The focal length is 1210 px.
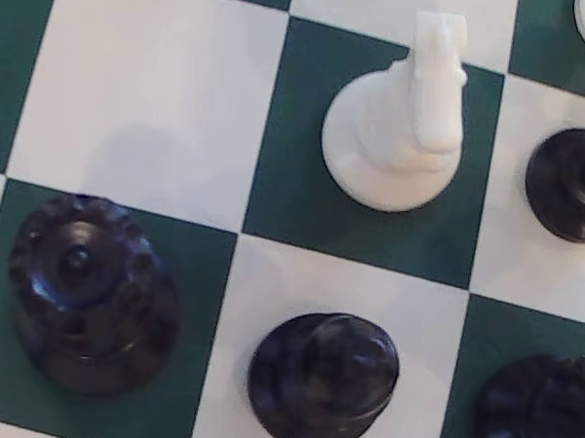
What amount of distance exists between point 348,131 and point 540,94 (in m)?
0.036

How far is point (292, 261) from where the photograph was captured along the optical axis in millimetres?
185

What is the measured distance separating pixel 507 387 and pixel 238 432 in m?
0.042

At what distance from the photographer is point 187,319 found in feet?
0.597

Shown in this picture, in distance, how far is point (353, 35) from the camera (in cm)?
19.3

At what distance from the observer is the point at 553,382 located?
0.167m

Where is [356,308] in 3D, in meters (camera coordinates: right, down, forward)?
(0.010, 0.014, 0.185)

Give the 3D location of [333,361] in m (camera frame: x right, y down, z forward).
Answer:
(0.005, 0.017, 0.146)

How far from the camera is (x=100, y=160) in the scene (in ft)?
0.607

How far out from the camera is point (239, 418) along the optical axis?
0.180 meters

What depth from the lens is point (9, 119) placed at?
0.606 feet

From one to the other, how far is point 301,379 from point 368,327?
0.47 inches

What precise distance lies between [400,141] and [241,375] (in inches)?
1.73

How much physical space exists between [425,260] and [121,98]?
54mm

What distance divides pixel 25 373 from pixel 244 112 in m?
0.053

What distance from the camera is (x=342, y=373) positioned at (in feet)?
0.478

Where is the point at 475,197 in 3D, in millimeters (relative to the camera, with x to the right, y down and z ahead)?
(29, -4, 190)

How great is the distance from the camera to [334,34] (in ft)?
0.633
